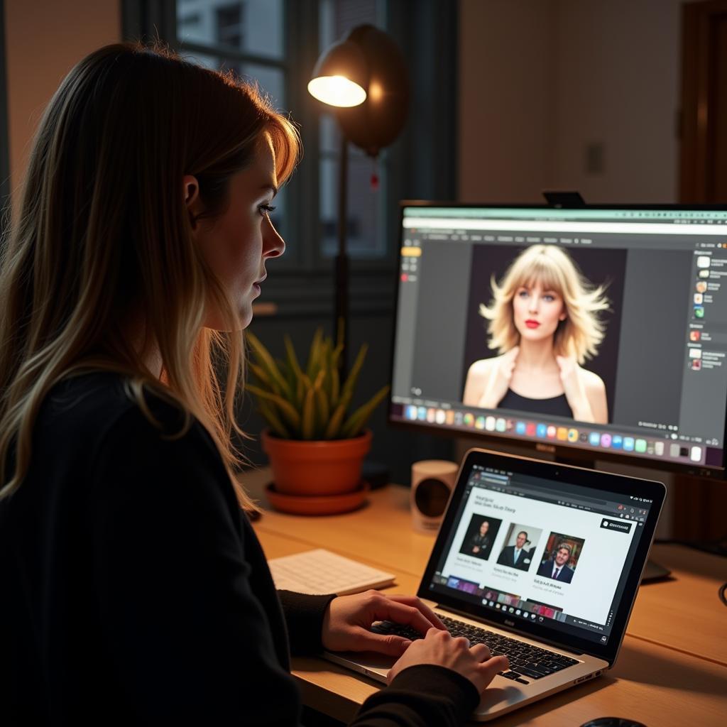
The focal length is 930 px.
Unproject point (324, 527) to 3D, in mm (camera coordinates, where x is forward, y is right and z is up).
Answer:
(1539, -65, -270)

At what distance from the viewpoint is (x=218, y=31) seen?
2.61 metres

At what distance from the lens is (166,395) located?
752 mm

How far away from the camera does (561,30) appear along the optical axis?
3.25 meters

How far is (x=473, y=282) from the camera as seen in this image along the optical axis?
4.83ft

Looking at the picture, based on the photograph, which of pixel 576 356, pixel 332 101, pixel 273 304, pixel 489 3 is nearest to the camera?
pixel 576 356

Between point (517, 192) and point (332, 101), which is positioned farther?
point (517, 192)

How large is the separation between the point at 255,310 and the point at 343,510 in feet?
3.03

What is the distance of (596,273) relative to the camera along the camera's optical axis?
4.42 ft

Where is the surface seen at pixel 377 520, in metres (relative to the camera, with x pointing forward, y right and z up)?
(1.57, 0.02, -0.27)

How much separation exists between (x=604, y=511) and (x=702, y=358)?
12.3 inches

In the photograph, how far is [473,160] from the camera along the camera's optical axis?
3.05 metres

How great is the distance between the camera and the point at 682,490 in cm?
301

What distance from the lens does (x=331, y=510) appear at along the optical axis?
160 cm

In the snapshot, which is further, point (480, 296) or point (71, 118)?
point (480, 296)

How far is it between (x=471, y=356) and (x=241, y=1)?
1631mm

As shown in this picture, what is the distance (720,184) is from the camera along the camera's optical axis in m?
2.93

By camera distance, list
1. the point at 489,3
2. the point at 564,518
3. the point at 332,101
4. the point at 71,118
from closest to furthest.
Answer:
the point at 71,118, the point at 564,518, the point at 332,101, the point at 489,3

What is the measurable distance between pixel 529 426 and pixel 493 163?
186cm

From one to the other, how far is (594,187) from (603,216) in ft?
6.39

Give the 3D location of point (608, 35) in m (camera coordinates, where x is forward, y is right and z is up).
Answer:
(3.12, 0.82, 1.10)

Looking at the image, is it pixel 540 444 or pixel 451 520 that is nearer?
pixel 451 520

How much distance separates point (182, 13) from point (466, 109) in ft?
3.11
